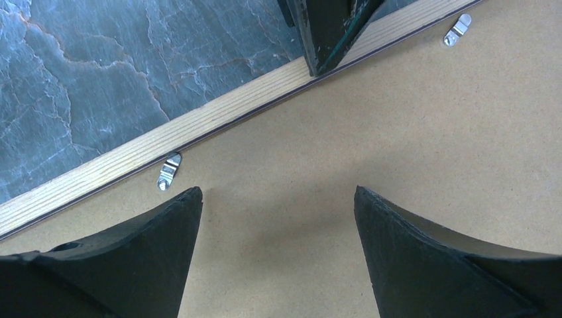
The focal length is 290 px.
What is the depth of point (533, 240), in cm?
17.0
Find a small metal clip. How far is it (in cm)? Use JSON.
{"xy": [170, 165], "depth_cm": 16.2}
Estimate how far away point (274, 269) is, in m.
0.163
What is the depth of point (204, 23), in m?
0.177
